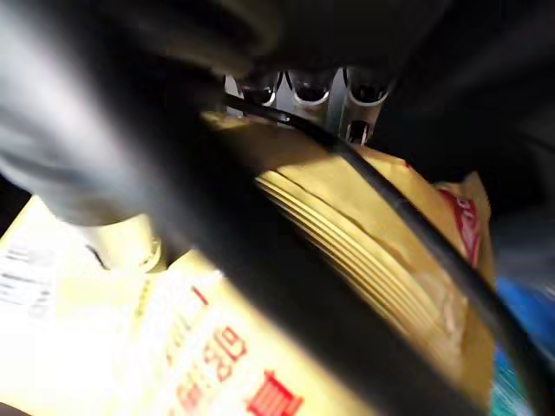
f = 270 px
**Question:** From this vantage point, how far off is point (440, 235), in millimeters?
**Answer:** about 101 mm

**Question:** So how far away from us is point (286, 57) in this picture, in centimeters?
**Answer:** about 8.4 cm

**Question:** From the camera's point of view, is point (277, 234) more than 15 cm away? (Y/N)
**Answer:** N

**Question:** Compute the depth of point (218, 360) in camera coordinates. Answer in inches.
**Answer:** about 3.8 in

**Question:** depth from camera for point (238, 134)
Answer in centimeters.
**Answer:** about 10.6 cm

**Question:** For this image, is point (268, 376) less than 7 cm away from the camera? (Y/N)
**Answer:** N

